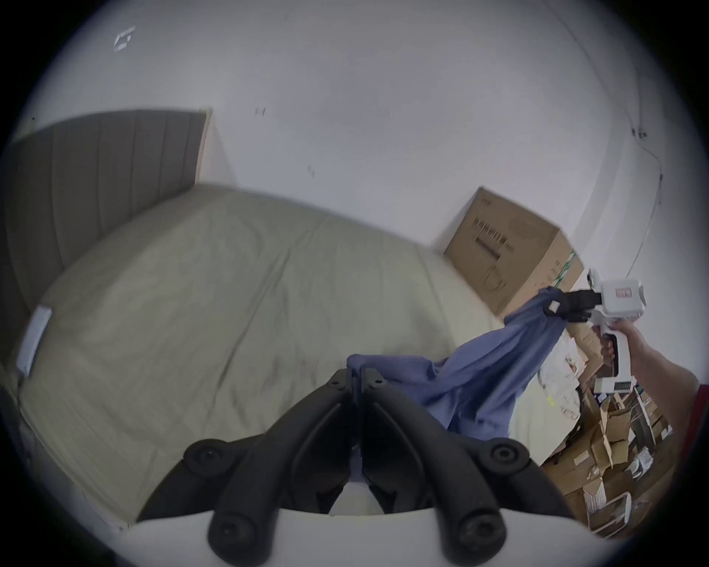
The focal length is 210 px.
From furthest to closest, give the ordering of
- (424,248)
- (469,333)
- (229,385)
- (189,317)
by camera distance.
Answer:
(424,248), (469,333), (189,317), (229,385)

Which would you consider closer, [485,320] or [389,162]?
[485,320]

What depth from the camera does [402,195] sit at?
3.394ft

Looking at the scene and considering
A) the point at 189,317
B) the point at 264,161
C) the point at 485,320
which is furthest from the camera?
the point at 264,161

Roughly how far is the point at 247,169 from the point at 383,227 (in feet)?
2.585

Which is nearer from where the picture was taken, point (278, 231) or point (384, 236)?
point (278, 231)

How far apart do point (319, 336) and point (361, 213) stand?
839 millimetres

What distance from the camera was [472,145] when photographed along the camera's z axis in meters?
0.873

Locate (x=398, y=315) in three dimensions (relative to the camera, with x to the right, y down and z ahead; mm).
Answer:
(117, 81, 546)

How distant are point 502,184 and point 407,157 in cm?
67.0

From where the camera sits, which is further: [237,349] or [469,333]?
[469,333]

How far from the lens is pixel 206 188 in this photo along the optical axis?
771 mm

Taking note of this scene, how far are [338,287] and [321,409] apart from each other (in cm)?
47.5

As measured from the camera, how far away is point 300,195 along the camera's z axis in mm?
972

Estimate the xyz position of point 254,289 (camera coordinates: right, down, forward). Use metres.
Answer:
(-0.215, 0.010, 0.419)

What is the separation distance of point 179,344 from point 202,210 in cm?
56.6

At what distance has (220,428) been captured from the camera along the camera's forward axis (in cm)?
19.5

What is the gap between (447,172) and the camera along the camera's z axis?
3.181 feet

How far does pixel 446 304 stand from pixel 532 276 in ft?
1.438

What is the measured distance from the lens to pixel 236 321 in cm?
33.9

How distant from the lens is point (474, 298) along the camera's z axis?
883 millimetres

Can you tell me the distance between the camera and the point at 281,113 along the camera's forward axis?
2.337 feet

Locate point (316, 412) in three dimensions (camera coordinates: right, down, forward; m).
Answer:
(-0.014, 0.049, 0.069)
